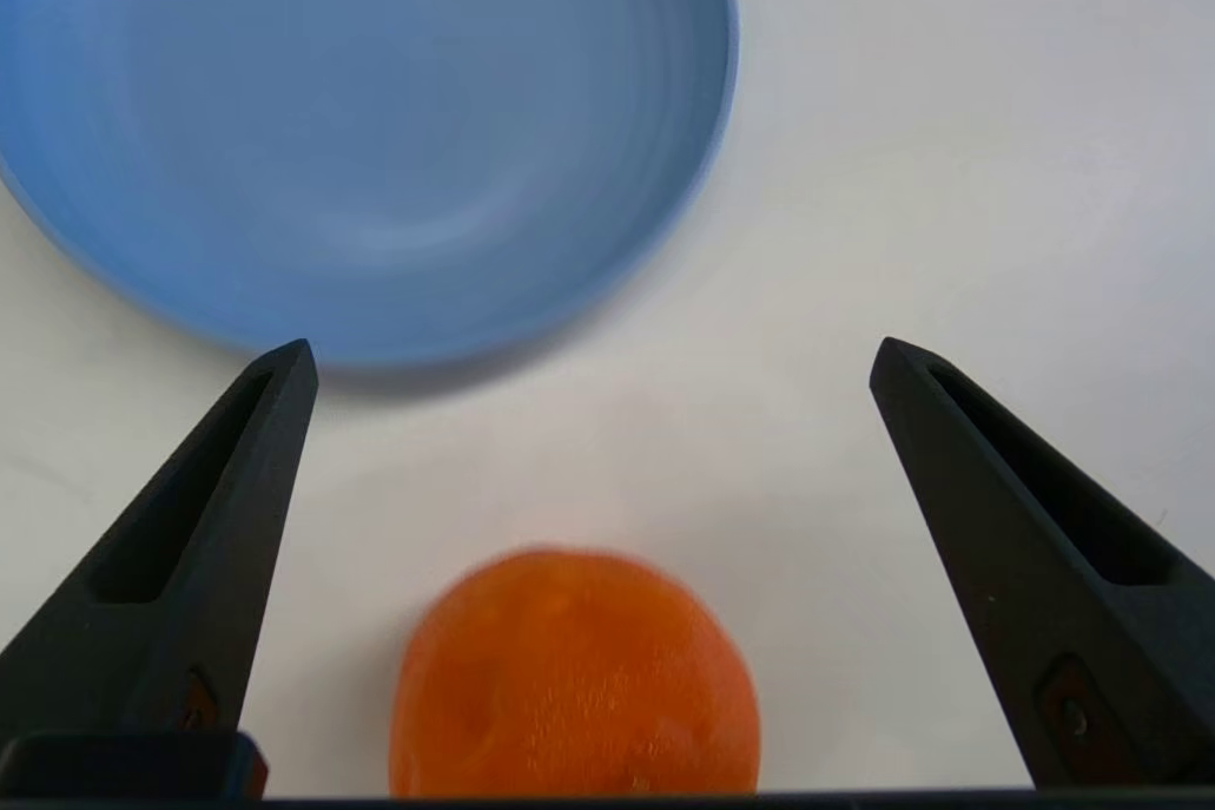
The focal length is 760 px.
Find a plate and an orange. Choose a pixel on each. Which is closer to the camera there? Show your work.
Plate: at (341, 138), depth ≈ 21.2 cm
Orange: at (573, 673), depth ≈ 13.3 cm
Depths: 13.3 < 21.2
Answer: orange
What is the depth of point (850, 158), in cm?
24.0
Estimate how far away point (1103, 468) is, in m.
0.23
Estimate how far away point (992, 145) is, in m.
0.25
